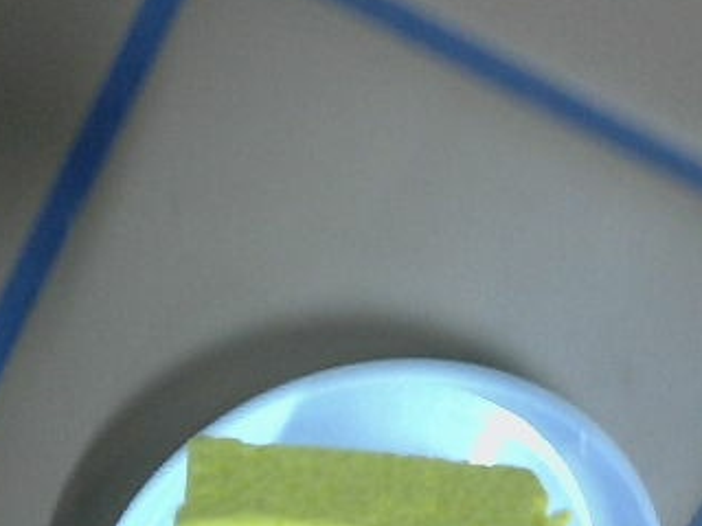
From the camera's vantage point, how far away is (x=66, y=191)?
0.281 m

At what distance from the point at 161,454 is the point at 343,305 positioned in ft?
0.235

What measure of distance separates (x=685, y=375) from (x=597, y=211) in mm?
67

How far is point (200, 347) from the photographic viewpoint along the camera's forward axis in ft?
0.987

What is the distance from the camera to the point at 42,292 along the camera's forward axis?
0.938 ft

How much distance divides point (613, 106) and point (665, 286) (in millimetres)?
62

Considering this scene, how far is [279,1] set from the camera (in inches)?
11.14

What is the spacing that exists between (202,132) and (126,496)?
4.47 inches

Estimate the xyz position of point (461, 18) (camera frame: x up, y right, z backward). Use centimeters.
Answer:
(7.1, 3.2, -29.6)

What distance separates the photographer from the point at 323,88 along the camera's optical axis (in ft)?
0.957

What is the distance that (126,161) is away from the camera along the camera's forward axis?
283mm

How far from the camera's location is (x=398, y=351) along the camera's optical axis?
0.316m

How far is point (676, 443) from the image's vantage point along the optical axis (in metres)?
0.348

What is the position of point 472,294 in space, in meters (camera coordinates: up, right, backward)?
(-0.010, 0.038, -0.318)
